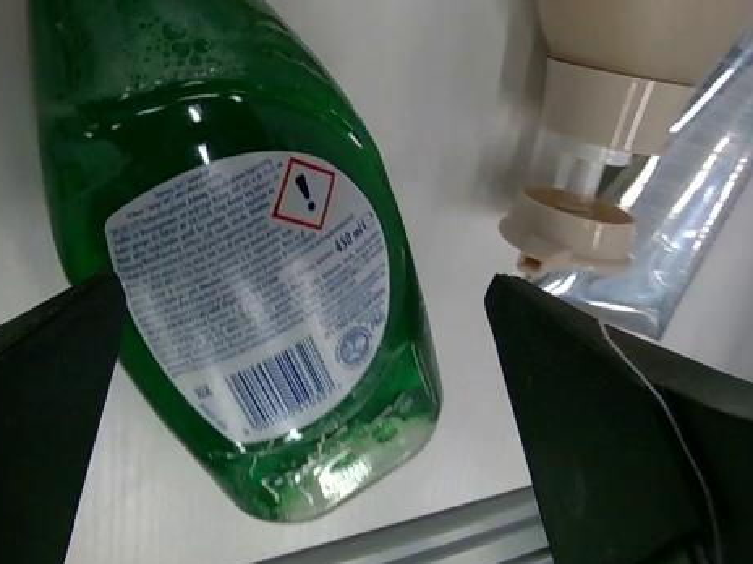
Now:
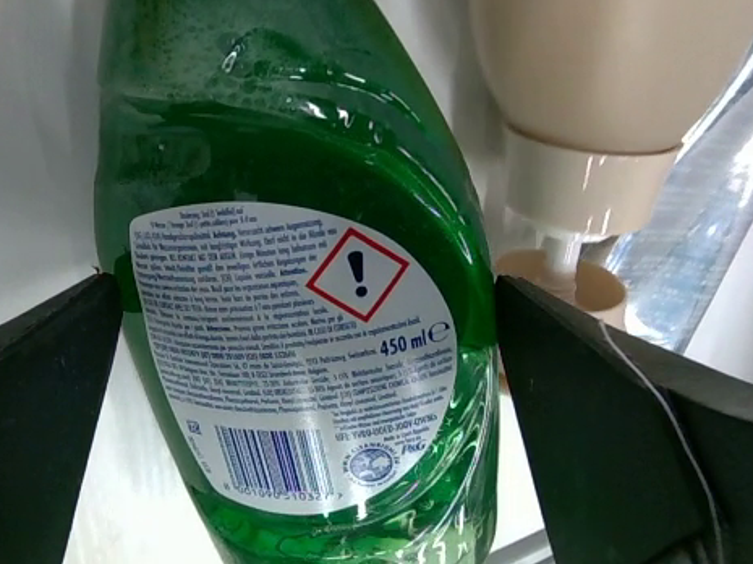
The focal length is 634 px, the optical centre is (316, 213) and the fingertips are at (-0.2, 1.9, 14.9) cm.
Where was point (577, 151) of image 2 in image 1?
[609, 72]
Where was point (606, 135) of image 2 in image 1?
[635, 61]
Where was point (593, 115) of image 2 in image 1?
[627, 40]
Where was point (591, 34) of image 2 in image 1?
out of view
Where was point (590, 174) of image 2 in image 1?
[619, 94]
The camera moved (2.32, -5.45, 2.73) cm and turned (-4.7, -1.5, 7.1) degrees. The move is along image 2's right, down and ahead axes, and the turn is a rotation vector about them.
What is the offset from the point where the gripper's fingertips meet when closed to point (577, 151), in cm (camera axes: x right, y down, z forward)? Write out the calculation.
In image 1: (609, 72)
Lens distortion: small
Corrected for the turn = (609, 72) rotated by (4.7, 1.5, -7.1) degrees = (613, -24)
Shift in y = -24 - 151 = -175 px
Pixels from centre = -24 - 213 = -237 px
Depth = (focal length * move down - pixels from centre * move ahead) / shift = (634 * (-5.45) - (-237) * 2.73) / (-175) = (-3455.3 - (-647.01)) / (-175) = -2808.29 / (-175) = 16.0 cm
Right of the camera = (x - centre x) * depth / focal length = (577 - 316) * 16.0 / 634 = 6.6 cm
Down from the camera = (y - centre y) * depth / focal length = (151 - 213) * 16.0 / 634 = -1.6 cm
From the fingertips = (right, down, depth) - fingertips = (6.6, -1.6, 16.0) - (-0.2, 1.9, 14.9) = (6.8, -3.5, 1.1) cm
Would closing now pinch that exact spot? no
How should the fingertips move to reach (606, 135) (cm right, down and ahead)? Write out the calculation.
In image 1: (635, 61)
Lens distortion: small
Corrected for the turn = (635, 61) rotated by (4.7, 1.5, -7.1) degrees = (639, -39)
Shift in y = -39 - 135 = -174 px
Pixels from centre = -39 - 213 = -252 px
Depth = (focal length * move down - pixels from centre * move ahead) / shift = (634 * (-5.45) - (-252) * 2.73) / (-174) = (-3455.3 - (-687.96)) / (-174) = -2767.34 / (-174) = 15.9 cm
Right of the camera = (x - centre x) * depth / focal length = (606 - 316) * 15.9 / 634 = 7.3 cm
Down from the camera = (y - centre y) * depth / focal length = (135 - 213) * 15.9 / 634 = -2.0 cm
From the fingertips = (right, down, depth) - fingertips = (7.3, -2.0, 15.9) - (-0.2, 1.9, 14.9) = (7.5, -3.9, 1.0) cm
Would closing now pinch that exact spot? no
